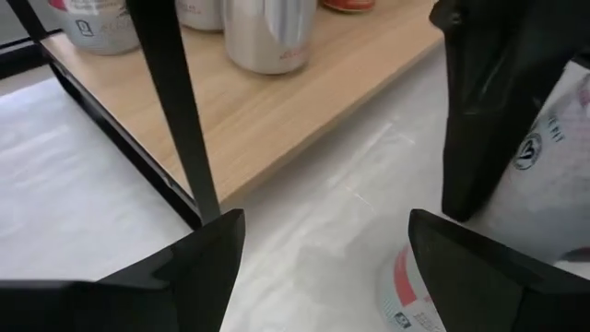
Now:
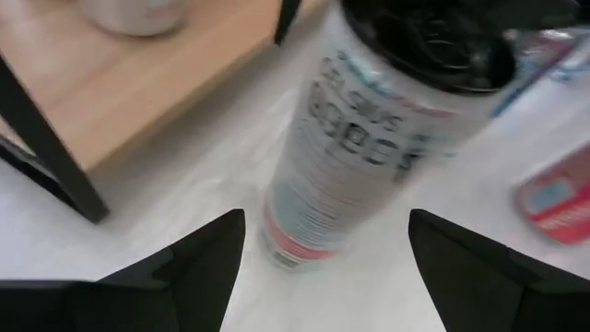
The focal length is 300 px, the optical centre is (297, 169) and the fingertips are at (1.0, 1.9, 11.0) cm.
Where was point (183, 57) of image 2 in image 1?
[307, 96]
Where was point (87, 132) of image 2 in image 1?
[223, 162]
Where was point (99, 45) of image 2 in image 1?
[234, 82]
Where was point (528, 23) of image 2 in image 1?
out of view
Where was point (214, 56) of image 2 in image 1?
[336, 96]
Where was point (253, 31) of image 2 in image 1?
[374, 71]
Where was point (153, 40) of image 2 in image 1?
[279, 78]
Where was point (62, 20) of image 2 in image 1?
[207, 59]
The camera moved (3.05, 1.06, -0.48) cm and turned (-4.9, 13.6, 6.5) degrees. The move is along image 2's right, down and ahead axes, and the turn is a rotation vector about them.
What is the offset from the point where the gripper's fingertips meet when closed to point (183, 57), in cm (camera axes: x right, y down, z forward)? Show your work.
Match in image 1: (307, 96)
Lens distortion: small
Without the rotation = (307, 96) rotated by (4.9, -13.6, -6.5) degrees = (224, 69)
Parallax in x = 224 - 183 = 41 px
Pixels from centre = 224 - 297 = -73 px
Depth = (focal length * move right - pixels from centre * move ahead) / parallax = (300 * 3.05 - (-73) * (-0.48)) / 41 = (915 - 35.04) / 41 = 879.96 / 41 = 21.5 cm
Right of the camera = (x - centre x) * depth / focal length = (183 - 297) * 21.5 / 300 = -8.2 cm
Down from the camera = (y - centre y) * depth / focal length = (57 - 169) * 21.5 / 300 = -8.0 cm
Offset = (right, down, depth) - fingertips = (-8.2, -8.0, 21.5) - (1.0, 1.9, 11.0) = (-9.2, -9.9, 10.5) cm
If I closed now, would that point be between the fingertips? no
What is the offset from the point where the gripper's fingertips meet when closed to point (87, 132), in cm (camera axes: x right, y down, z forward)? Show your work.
Match in image 1: (223, 162)
Lens distortion: small
Without the rotation = (223, 162) rotated by (4.9, -13.6, -6.5) degrees = (139, 148)
Parallax in x = 139 - 87 = 52 px
Pixels from centre = 139 - 297 = -158 px
Depth = (focal length * move right - pixels from centre * move ahead) / parallax = (300 * 3.05 - (-158) * (-0.48)) / 52 = (915 - 75.84) / 52 = 839.16 / 52 = 16.1 cm
Right of the camera ≈ -11.5 cm
Down from the camera ≈ -2.0 cm
Offset = (right, down, depth) - fingertips = (-11.5, -2.0, 16.1) - (1.0, 1.9, 11.0) = (-12.5, -3.9, 5.1) cm
If I closed now, would that point be between the fingertips? no
